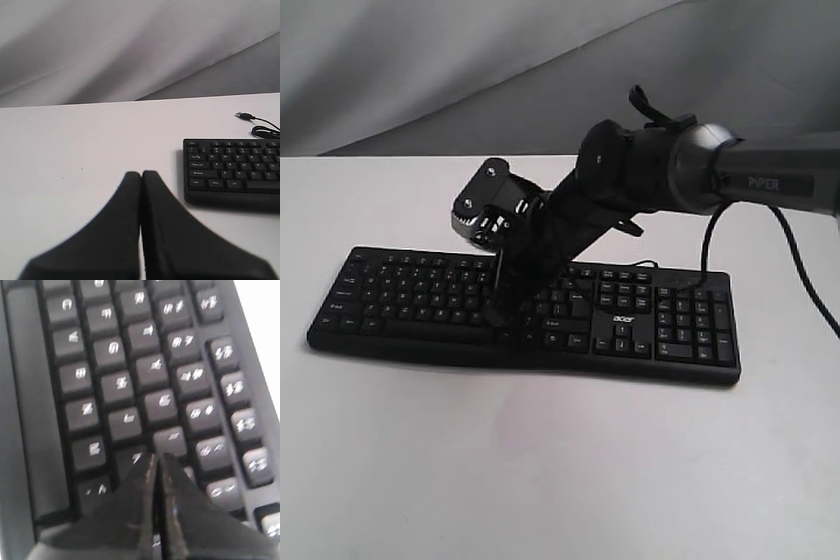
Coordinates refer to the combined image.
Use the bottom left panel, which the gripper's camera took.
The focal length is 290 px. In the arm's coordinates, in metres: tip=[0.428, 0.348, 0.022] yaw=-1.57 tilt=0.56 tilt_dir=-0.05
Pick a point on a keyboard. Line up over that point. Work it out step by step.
Keyboard: pixel (114, 385)
Where the gripper would land: (155, 487)
Error right in the image ≈ -0.021 m
Error up in the image ≈ 0.049 m
Image right, in the arm's axes = (cos(yaw), sin(yaw)) = (cos(-1.57), sin(-1.57)) = (0.001, -1.000)
Image up, in the arm's axes = (-sin(yaw), cos(yaw)) = (1.000, 0.001)
Move = error right · image right + error up · image up = -0.021 · (0.001, -1.000) + 0.049 · (1.000, 0.001) = (0.049, 0.021) m
Target = tip + move = (0.428, 0.348) + (0.049, 0.021) = (0.477, 0.369) m
Length of the move = √(0.049² + 0.021²) = 0.053 m
Lined up before the move (within 0.02 m)? 0.053 ≥ 0.02, so no
